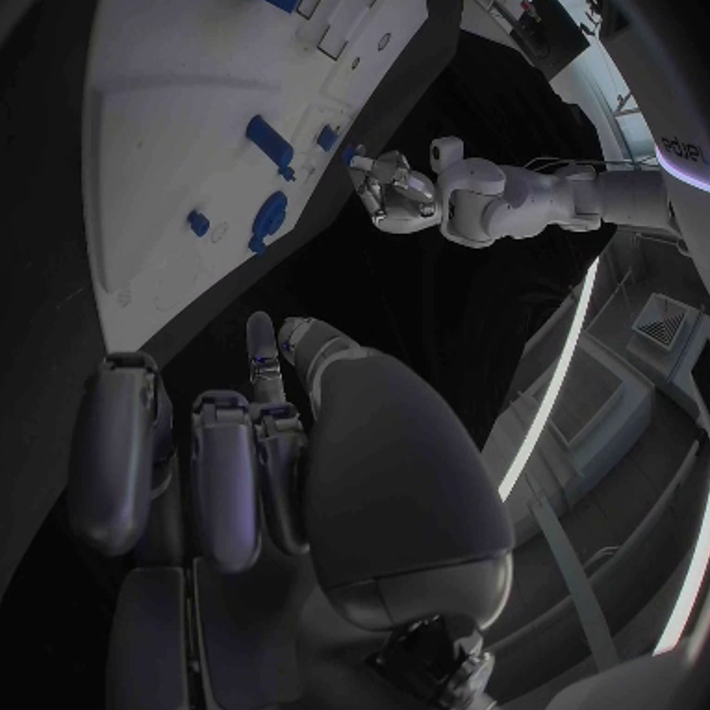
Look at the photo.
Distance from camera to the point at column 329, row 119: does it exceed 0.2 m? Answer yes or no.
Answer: yes
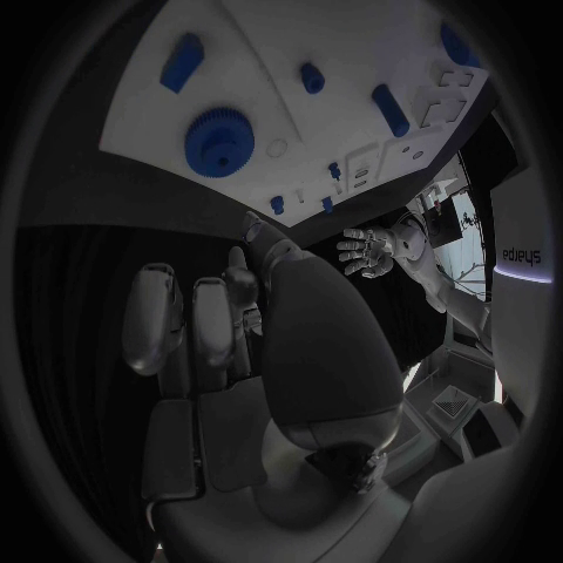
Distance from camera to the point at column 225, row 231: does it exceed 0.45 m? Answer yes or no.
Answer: no
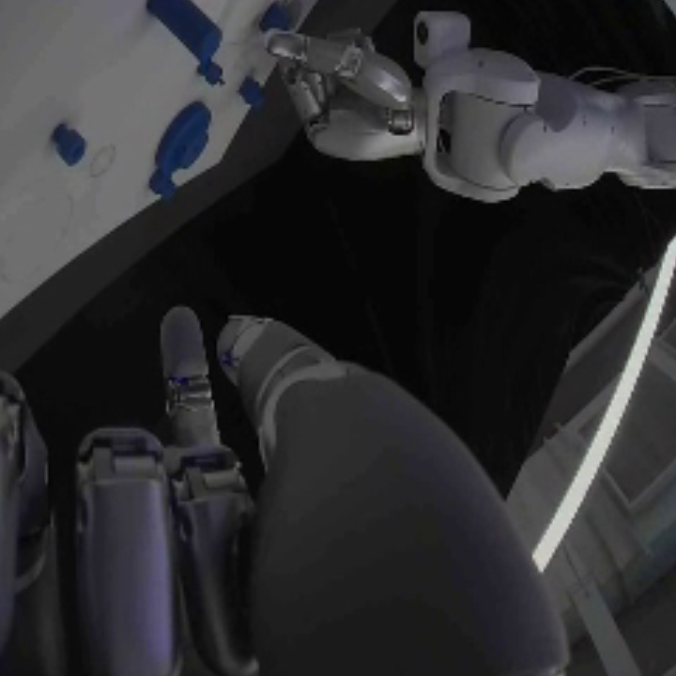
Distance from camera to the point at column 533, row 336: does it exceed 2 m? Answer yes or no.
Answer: no
